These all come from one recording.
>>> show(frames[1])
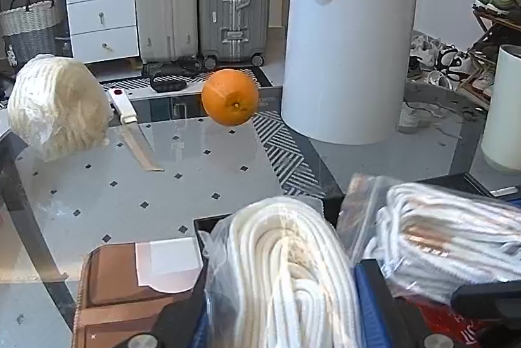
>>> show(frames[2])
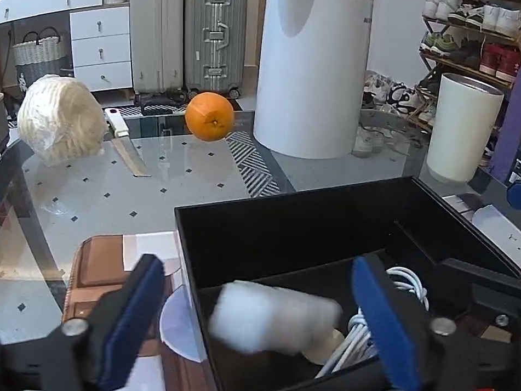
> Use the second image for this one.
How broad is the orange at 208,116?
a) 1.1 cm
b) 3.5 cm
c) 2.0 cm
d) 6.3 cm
d
